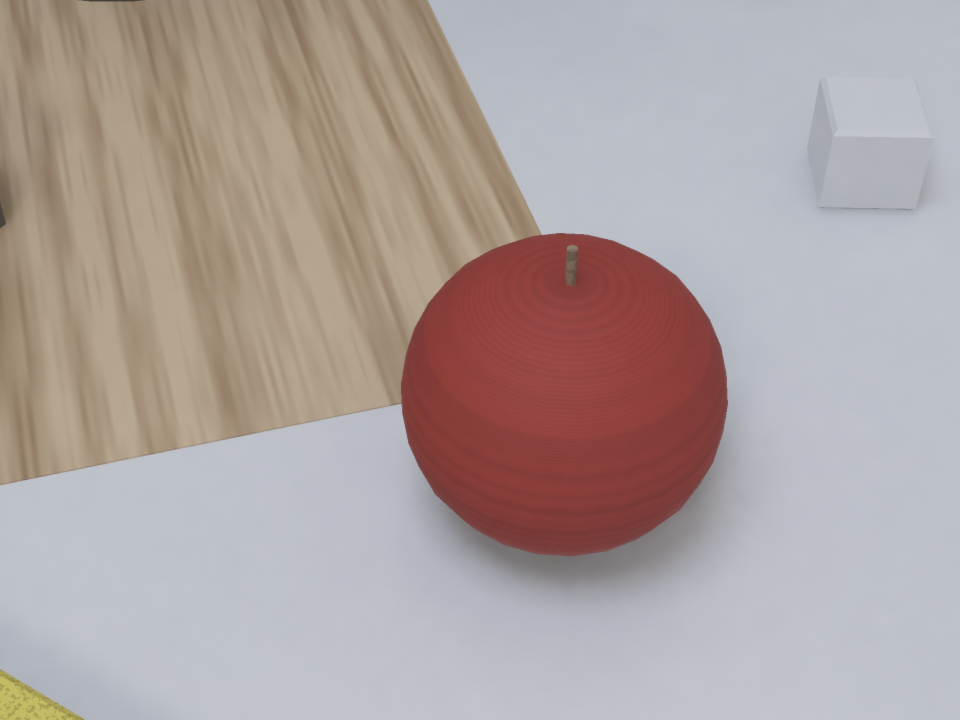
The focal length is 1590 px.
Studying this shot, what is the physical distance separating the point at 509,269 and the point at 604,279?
0.89 inches

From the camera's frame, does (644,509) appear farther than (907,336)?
No

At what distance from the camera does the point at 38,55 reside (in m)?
0.560

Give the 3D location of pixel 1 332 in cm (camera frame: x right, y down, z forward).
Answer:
(-13.8, -0.8, 46.1)

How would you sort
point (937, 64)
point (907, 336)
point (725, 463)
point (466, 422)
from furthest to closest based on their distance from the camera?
point (937, 64) > point (907, 336) > point (725, 463) > point (466, 422)

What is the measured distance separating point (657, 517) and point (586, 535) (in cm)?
1.8

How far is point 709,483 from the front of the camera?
0.422 metres

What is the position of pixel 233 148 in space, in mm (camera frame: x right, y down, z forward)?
(-81, -69, 523)

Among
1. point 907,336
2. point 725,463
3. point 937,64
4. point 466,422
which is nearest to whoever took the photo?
point 466,422

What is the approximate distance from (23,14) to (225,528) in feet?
0.850

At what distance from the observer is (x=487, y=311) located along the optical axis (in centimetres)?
36.6

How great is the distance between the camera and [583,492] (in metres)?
0.360

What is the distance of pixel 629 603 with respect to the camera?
0.394 m

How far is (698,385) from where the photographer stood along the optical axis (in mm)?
367

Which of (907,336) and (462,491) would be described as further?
(907,336)

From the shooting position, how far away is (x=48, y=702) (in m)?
0.344

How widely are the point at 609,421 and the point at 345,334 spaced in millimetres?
127

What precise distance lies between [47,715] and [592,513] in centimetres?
12.8

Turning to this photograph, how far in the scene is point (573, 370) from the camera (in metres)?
0.355

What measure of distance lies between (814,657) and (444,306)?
123 mm

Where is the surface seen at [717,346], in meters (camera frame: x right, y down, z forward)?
(0.057, -0.003, 0.382)

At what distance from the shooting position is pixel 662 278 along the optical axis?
0.378 metres

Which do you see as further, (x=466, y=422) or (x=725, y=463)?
(x=725, y=463)
